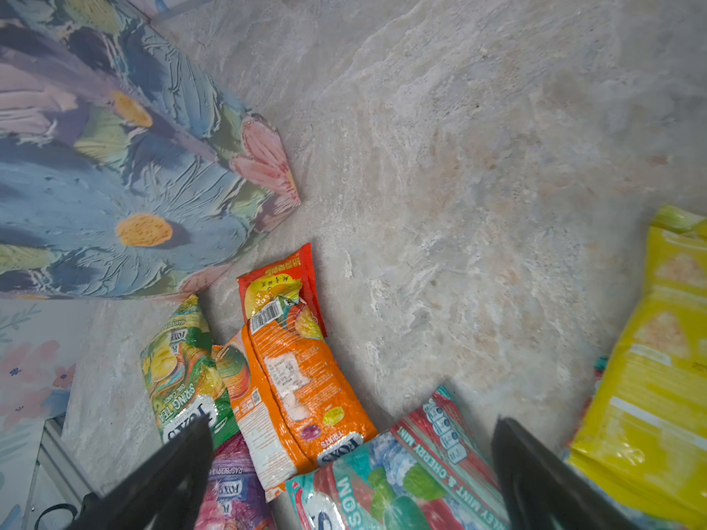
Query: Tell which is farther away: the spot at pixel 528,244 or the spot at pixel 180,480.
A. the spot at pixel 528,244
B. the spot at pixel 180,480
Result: A
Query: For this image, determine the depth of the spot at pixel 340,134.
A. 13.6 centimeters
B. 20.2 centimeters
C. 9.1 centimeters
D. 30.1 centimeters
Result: D
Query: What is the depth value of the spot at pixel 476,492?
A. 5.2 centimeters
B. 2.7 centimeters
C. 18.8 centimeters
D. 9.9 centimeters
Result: C
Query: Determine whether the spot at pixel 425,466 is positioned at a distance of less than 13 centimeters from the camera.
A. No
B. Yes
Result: A
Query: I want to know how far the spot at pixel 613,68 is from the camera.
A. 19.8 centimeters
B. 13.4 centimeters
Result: A
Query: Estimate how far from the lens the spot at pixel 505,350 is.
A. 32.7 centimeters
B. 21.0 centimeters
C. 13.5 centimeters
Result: B
